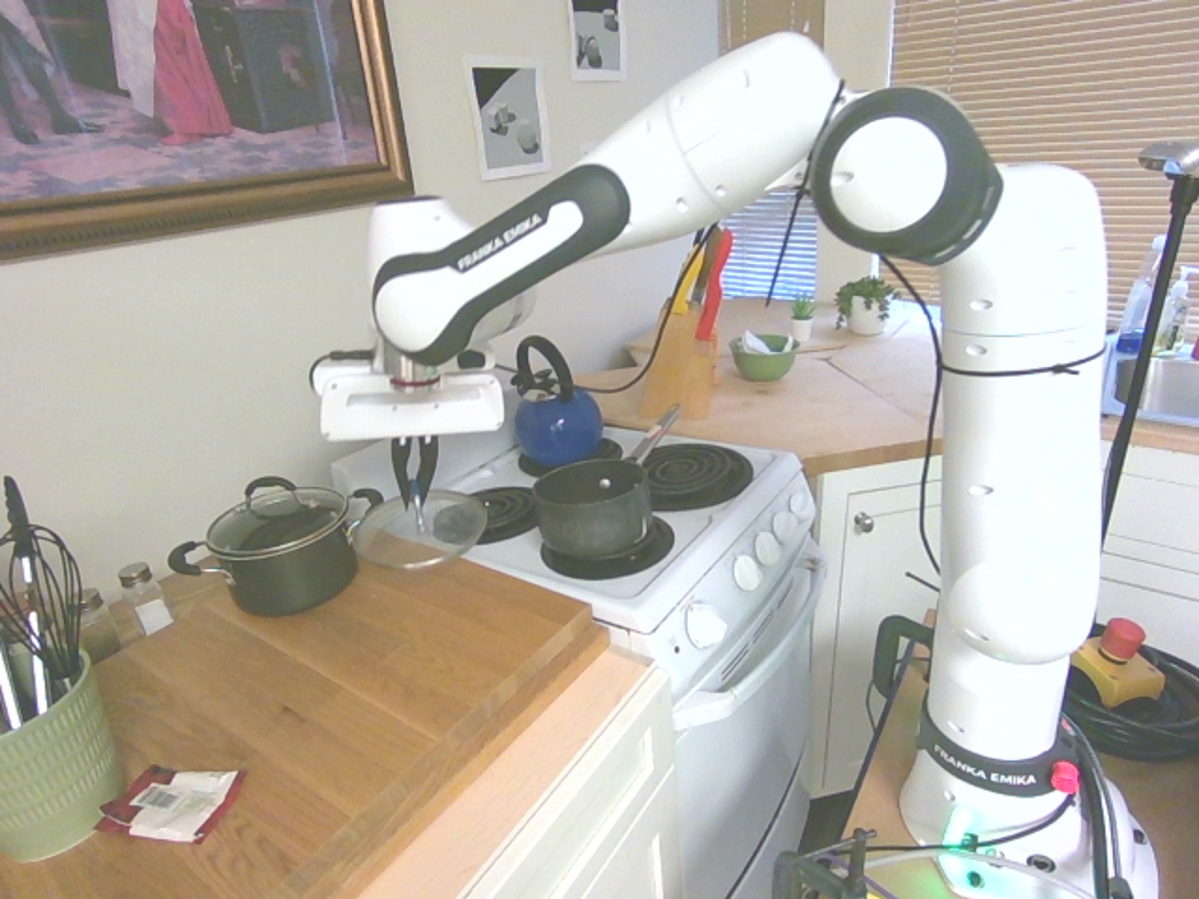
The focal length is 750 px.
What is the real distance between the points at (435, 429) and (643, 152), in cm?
40.1
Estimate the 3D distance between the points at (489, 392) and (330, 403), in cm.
16.9
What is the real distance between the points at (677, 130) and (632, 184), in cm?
5.3
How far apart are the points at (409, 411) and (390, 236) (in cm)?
19.1
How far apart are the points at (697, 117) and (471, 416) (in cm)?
42.1
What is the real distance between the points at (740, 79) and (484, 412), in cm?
44.9
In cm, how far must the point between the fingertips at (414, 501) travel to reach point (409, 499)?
1.6
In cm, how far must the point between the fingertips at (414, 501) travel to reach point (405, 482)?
3.5
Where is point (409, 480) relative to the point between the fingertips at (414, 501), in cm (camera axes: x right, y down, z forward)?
0.0, -2.6, -2.6
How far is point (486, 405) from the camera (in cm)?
85.1
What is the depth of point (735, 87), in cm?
54.6
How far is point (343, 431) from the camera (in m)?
0.812
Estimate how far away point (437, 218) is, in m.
0.728
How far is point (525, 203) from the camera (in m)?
0.595
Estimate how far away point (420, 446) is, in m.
0.855
